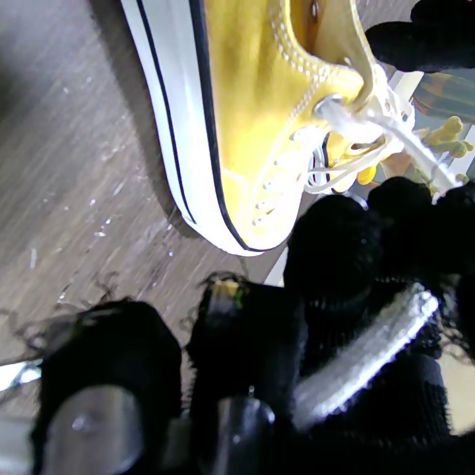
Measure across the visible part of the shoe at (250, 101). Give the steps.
Real size ~ 9.3 cm
Endpoints: (160, 140), (369, 51)
Apparent size = sqrt((369 - 160)**2 + (140 - 51)**2) = 227 px
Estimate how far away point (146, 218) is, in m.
0.196
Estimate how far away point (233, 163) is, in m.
0.157
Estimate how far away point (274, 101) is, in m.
0.127
